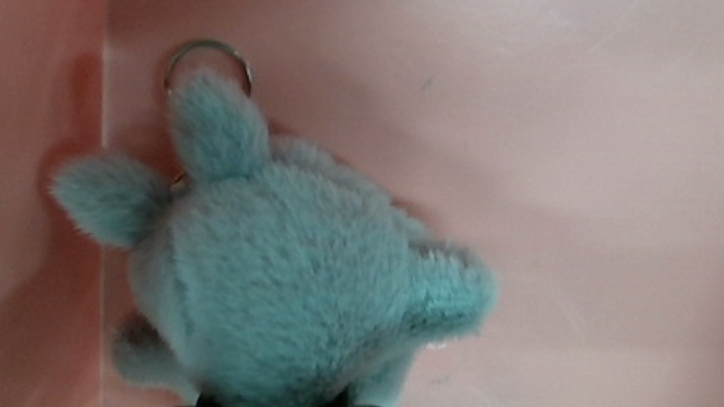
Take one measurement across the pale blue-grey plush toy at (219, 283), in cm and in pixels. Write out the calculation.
Real size ≈ 8.6 cm
Opposite edges: (77, 161), (358, 403)
Size in pixels = √((358 - 77)² + (403 - 161)²) = 371 px
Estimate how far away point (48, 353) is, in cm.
16.9
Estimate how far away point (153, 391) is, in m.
0.21
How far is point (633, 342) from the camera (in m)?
0.20
